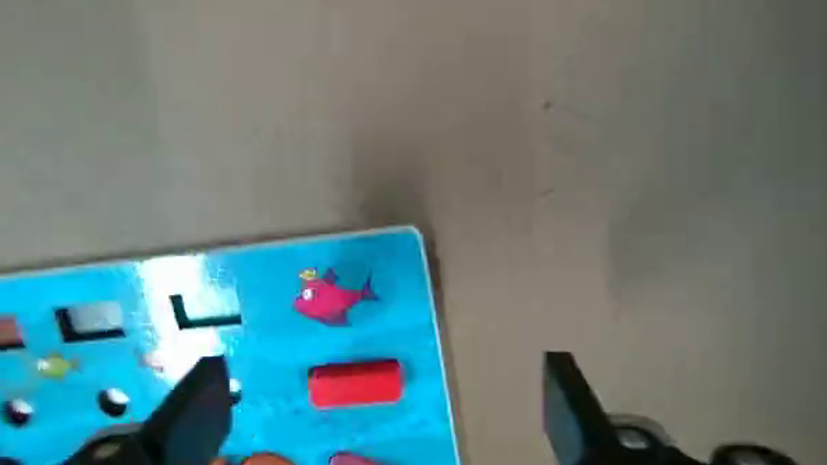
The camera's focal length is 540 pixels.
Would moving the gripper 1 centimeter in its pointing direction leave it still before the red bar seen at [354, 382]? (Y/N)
Y

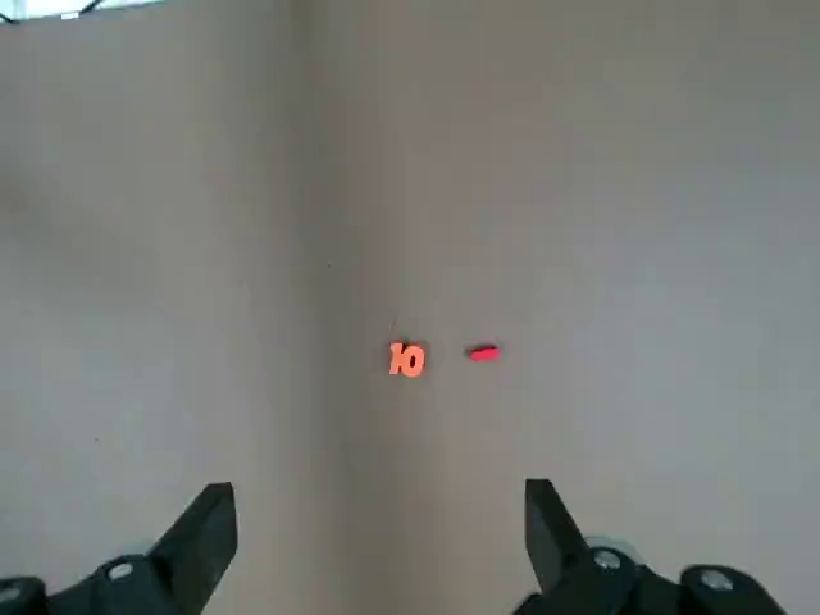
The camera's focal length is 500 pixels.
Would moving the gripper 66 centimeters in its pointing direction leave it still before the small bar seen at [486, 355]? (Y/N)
N

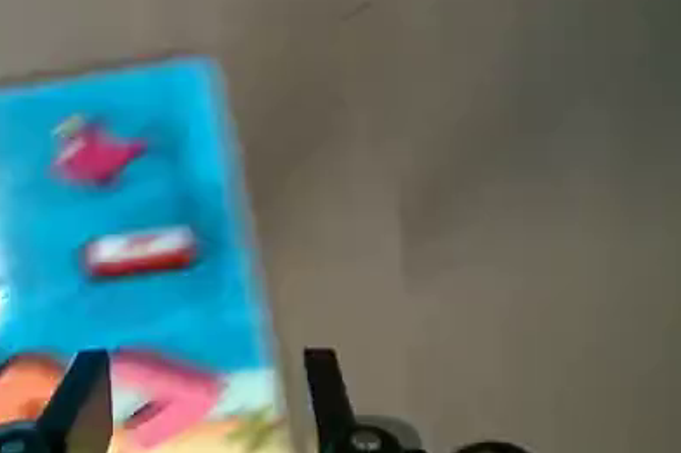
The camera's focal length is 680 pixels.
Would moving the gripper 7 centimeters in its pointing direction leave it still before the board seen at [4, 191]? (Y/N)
N

